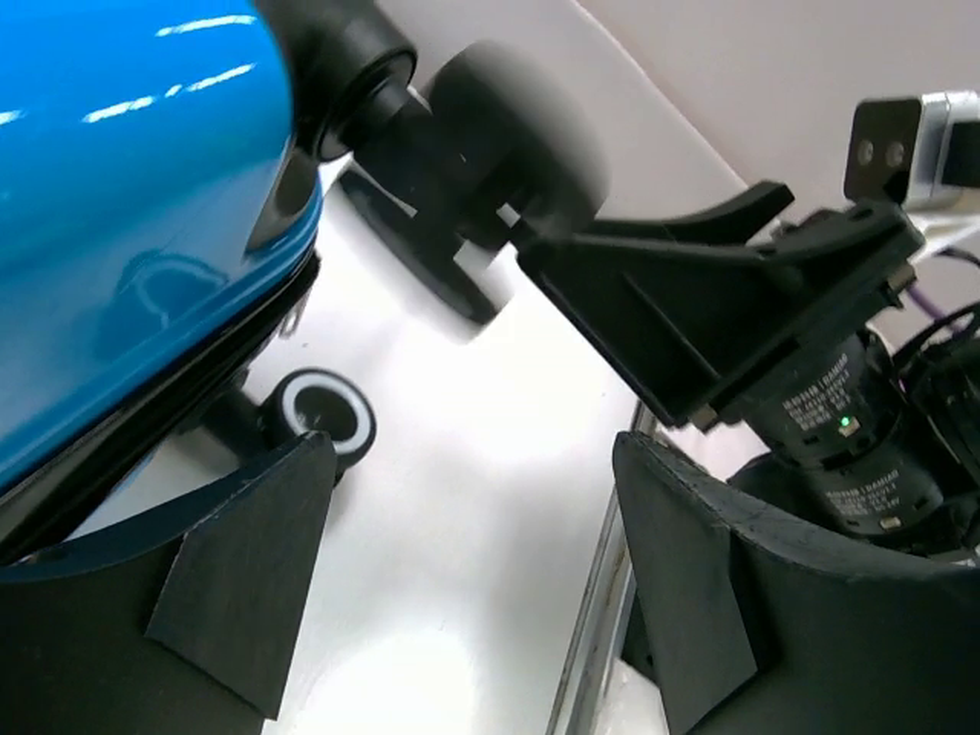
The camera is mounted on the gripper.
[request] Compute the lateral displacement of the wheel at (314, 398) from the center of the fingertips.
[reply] 86 millimetres left
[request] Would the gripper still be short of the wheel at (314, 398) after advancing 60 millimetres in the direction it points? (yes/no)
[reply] yes
